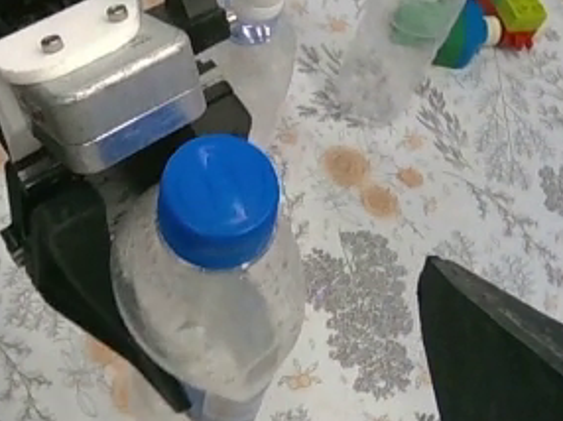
(1) If a bug swapped left and right in a detector, which object would it wrongly call the right one, the blue screw cap at (219,189) or the tilted unlabelled bottle at (414,22)?
Solution: the blue screw cap
(2) Moving straight from the camera at a steady speed, which of the tilted unlabelled bottle at (414,22) or the blue screw cap at (219,189) would be reached sooner?
Solution: the blue screw cap
(3) With x increasing to the right across the image, is the x-coordinate of the tilted unlabelled bottle at (414,22) greater than that of the blue screw cap at (219,189)?
Solution: yes
(4) Which fits the blank to make this true, closer to or farther from: 'the blue screw cap at (219,189) is ___ the camera than the tilted unlabelled bottle at (414,22)'?
Solution: closer to
